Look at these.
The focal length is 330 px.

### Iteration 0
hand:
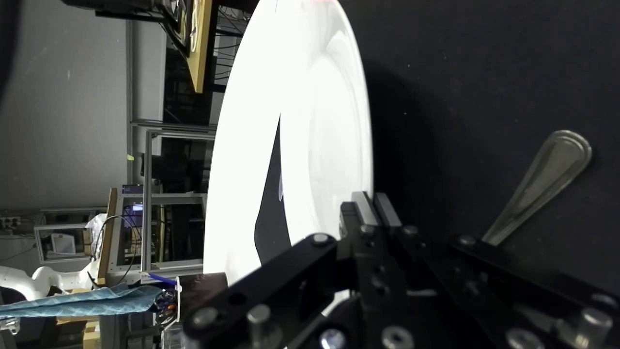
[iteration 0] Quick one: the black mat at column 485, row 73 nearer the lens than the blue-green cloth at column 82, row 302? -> Yes

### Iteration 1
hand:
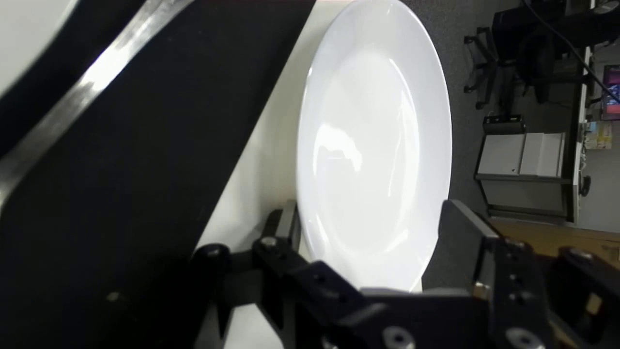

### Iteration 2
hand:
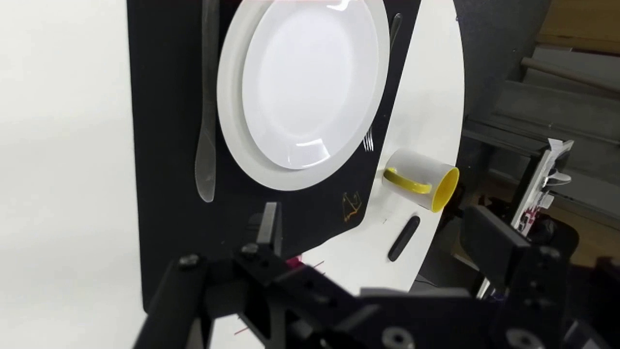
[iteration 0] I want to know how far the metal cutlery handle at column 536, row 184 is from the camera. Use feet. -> 0.5 feet
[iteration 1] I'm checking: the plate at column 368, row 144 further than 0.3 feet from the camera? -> Yes
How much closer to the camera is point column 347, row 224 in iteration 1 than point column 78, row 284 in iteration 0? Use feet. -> 6.4 feet
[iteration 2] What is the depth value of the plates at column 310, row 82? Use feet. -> 1.2 feet
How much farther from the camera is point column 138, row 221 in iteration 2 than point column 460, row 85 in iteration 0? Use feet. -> 0.4 feet
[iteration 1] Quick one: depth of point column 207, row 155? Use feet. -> 0.4 feet
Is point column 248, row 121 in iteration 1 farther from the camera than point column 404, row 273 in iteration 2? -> No
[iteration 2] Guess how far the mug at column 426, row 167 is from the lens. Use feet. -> 1.8 feet
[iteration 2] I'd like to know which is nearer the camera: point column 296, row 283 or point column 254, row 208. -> Point column 296, row 283
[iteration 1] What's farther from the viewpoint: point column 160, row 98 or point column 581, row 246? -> Point column 581, row 246
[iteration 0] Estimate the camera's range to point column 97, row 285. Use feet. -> 6.6 feet
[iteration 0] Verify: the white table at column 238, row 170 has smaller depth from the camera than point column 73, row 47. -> Yes
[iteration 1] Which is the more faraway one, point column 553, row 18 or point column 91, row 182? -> Point column 553, row 18
